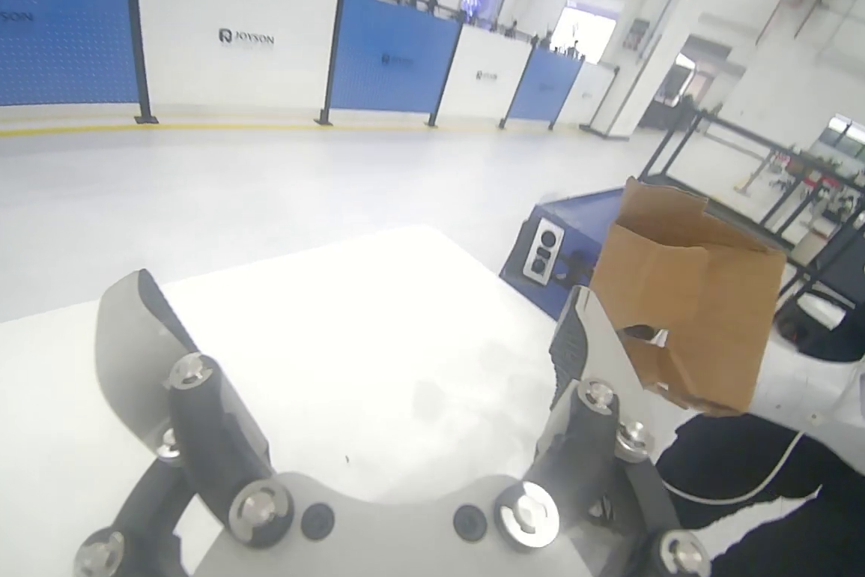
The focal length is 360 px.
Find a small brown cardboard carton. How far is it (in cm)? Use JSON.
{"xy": [678, 270], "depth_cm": 17.6}
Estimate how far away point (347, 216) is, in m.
2.205
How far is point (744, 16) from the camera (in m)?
4.822
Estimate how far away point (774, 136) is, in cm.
488.3
